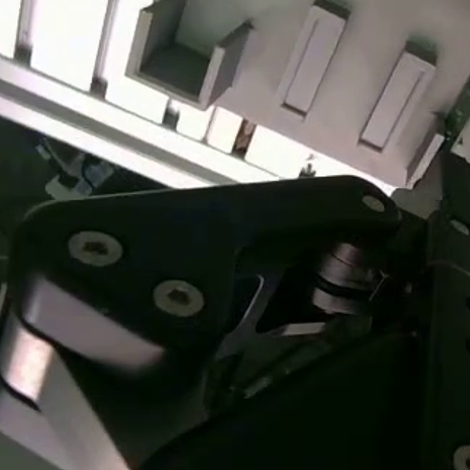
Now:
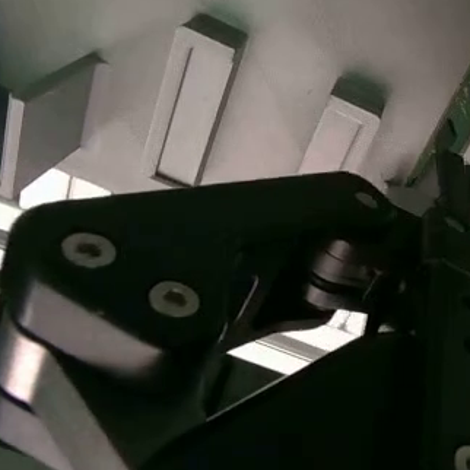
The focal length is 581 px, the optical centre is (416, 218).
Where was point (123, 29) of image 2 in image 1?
[269, 7]
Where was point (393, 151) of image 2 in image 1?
[440, 92]
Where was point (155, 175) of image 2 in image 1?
[283, 105]
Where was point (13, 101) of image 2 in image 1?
[218, 49]
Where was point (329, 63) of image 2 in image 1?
[401, 31]
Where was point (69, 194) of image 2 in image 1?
[211, 122]
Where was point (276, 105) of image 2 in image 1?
[364, 59]
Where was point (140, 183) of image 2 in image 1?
[267, 112]
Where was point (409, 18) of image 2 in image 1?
[455, 3]
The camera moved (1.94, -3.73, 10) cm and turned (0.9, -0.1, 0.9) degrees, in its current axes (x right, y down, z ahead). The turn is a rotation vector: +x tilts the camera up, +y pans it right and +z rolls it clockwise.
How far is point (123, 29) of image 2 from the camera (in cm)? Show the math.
In image 1: (269, 7)
Lens distortion: small
Corrected for the turn = (269, 7) rotated by (-0.9, 0.1, -0.9) degrees = (268, 20)
Disparity in x = 268 − 123 = 145 px
Pixels from centre = 268 − 416 = -148 px
Depth = (focal length × move right − pixels from centre × move ahead) ÷ disparity = (581 × 1.94 − (-148) × 10) ÷ 145 = (1127.14 − (-1480)) ÷ 145 = 2607.14 ÷ 145 = 18.0 cm
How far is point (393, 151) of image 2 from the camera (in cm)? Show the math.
In image 1: (440, 92)
Lens distortion: small
Corrected for the turn = (440, 92) rotated by (-0.9, 0.1, -0.9) degrees = (439, 101)
Disparity in y = 101 − 151 = -50 px
Pixels from centre = 101 − 218 = -117 px
Depth = (focal length × move down − pixels from centre × move ahead) ÷ disparity = (581 × (-3.73) − (-117) × 10) ÷ (-50) = (-2167.13 − (-1170)) ÷ (-50) = -997.13 ÷ (-50) = 19.9 cm
